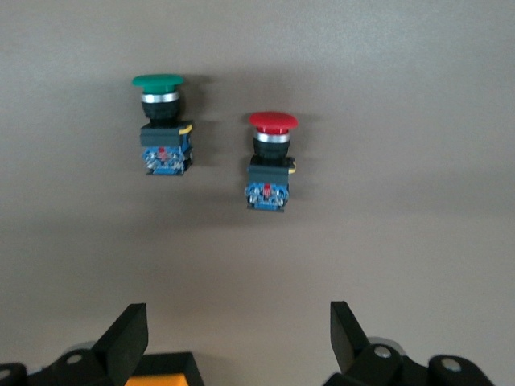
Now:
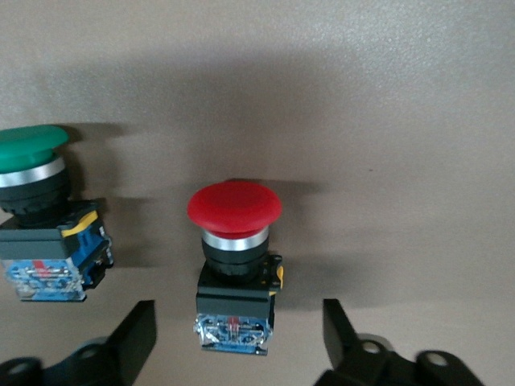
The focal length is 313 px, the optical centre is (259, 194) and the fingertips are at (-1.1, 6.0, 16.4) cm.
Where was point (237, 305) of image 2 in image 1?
[270, 176]
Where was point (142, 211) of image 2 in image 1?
[214, 129]
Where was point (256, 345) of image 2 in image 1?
[278, 205]
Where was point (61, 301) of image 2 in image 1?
[170, 174]
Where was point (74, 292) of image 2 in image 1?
[178, 168]
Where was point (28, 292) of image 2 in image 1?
[151, 168]
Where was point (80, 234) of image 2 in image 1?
[184, 136]
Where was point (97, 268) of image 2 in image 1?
[187, 160]
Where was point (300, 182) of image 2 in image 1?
[307, 115]
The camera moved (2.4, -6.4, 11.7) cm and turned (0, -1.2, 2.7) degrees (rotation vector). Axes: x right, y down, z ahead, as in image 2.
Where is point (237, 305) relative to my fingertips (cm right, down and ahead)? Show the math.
Match in image 1: (270, 176)
Lens distortion: small
Corrected for the turn = (270, 176) rotated by (0, 1.2, -2.7) degrees = (276, 175)
Disparity in y = 175 - 305 = -130 px
Pixels from centre = 175 - 194 = -19 px
Depth = (focal length * move down - pixels from centre * move ahead) / disparity = (313 * (-6.4) - (-19) * 11.7) / (-130) = (-2003.2 - (-222.3)) / (-130) = -1780.9 / (-130) = 13.7 cm
Right of the camera = (x - centre x) * depth / focal length = (237 - 259) * 13.7 / 313 = -1.0 cm
Down from the camera = (y - centre y) * depth / focal length = (305 - 194) * 13.7 / 313 = 4.9 cm
Offset = (right, down, depth) - fingertips = (-1.0, 4.9, 13.7) - (-1.1, 6.0, 16.4) = (0.1, -1.1, -2.7) cm
If I closed now, would that point be between the fingertips? maybe
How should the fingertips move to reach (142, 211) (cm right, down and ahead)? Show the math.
Match in image 1: (214, 129)
Lens distortion: small
Corrected for the turn = (214, 129) rotated by (0, 1.2, -2.7) degrees = (218, 131)
Disparity in y = 131 - 211 = -80 px
Pixels from centre = 131 - 194 = -63 px
Depth = (focal length * move down - pixels from centre * move ahead) / disparity = (313 * (-6.4) - (-63) * 11.7) / (-80) = (-2003.2 - (-737.1)) / (-80) = -1266.1 / (-80) = 15.8 cm
Right of the camera = (x - centre x) * depth / focal length = (142 - 259) * 15.8 / 313 = -5.9 cm
Down from the camera = (y - centre y) * depth / focal length = (211 - 194) * 15.8 / 313 = 0.9 cm
Offset = (right, down, depth) - fingertips = (-5.9, 0.9, 15.8) - (-1.1, 6.0, 16.4) = (-4.8, -5.1, -0.6) cm
If I closed now, would that point be between the fingertips? no
